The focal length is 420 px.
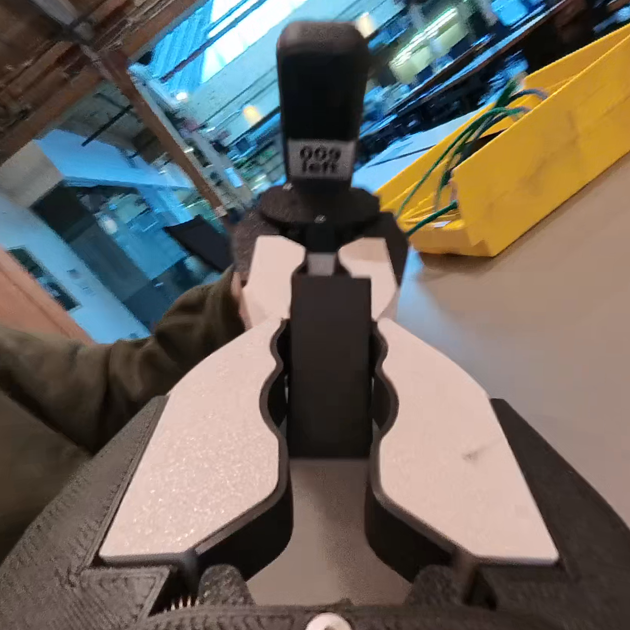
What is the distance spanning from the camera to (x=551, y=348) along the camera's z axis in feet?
0.89

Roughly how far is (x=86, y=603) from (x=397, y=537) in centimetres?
4.7

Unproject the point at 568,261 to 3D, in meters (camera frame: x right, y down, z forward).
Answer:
(0.214, -0.043, 0.348)

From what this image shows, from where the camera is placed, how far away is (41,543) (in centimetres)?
6.3

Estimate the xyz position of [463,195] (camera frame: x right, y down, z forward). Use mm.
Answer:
(143, -111, 406)

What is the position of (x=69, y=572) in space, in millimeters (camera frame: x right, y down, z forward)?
(-35, 38, 59)

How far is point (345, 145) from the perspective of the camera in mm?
250

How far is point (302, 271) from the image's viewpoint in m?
0.22

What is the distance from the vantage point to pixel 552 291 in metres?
0.33

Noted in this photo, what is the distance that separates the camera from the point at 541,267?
1.196 feet

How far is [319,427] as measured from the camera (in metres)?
0.12

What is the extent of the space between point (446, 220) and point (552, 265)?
0.14m

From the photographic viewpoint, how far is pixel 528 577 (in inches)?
2.22

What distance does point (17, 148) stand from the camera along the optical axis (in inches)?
195.55
